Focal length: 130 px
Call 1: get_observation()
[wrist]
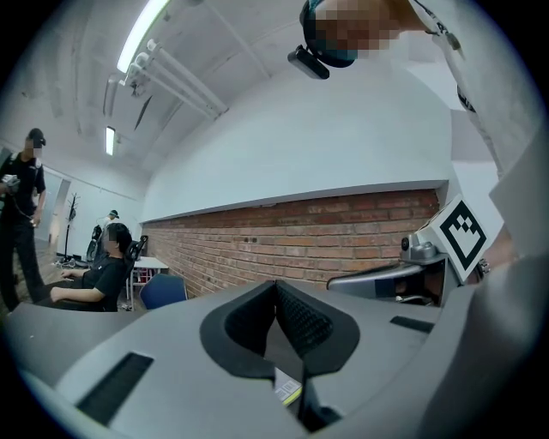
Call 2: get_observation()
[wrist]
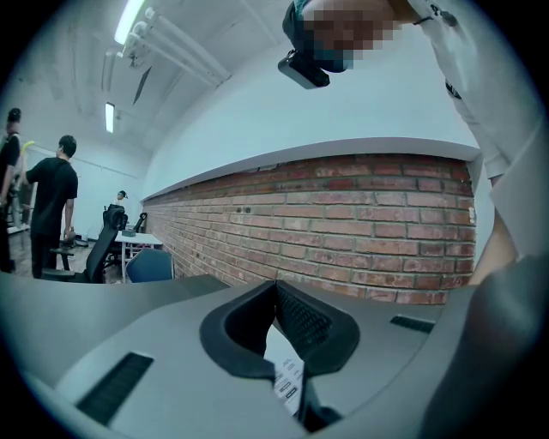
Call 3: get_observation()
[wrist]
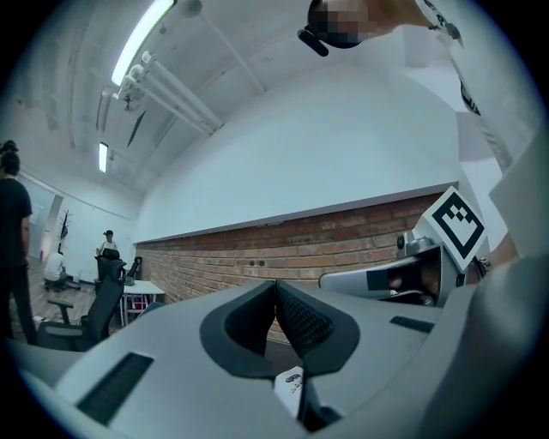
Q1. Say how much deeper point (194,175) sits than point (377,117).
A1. 71.0 cm

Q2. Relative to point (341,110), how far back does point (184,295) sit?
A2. 35.2 cm

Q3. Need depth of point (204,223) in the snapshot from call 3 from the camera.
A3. 91.3 cm

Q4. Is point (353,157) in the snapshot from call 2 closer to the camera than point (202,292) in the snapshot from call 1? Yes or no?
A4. yes

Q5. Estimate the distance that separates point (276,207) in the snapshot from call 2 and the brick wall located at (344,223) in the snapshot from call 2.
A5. 31.8 cm

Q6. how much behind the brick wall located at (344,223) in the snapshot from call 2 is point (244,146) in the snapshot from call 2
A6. 15.3 cm

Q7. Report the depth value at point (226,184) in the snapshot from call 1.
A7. 94.0 cm

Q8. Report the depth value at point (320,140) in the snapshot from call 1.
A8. 65.3 cm

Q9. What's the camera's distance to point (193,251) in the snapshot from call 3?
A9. 111.2 cm

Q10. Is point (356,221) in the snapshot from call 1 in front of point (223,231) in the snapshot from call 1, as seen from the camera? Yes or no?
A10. yes

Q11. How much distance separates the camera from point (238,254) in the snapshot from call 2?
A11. 69.7 cm

